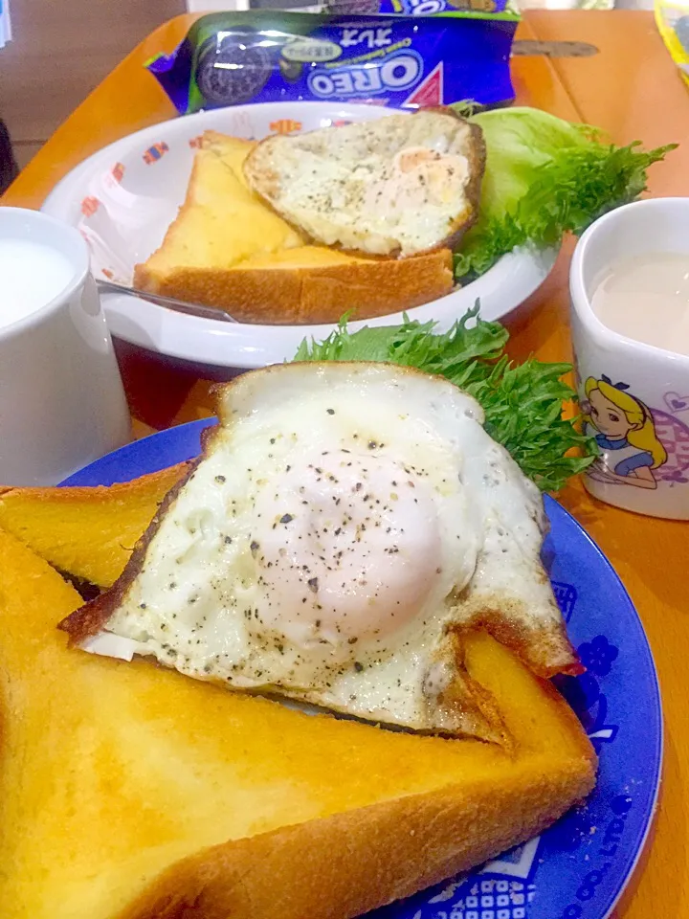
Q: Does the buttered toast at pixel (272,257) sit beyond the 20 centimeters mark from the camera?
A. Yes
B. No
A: A
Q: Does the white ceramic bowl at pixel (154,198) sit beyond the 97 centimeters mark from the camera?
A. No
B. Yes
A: A
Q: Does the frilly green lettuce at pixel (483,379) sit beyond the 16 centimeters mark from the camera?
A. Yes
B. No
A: A
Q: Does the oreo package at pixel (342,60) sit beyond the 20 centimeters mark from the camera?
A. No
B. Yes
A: B
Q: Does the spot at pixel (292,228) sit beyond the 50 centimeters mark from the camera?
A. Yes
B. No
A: B
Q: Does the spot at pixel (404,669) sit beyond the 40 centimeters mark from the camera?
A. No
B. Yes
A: A
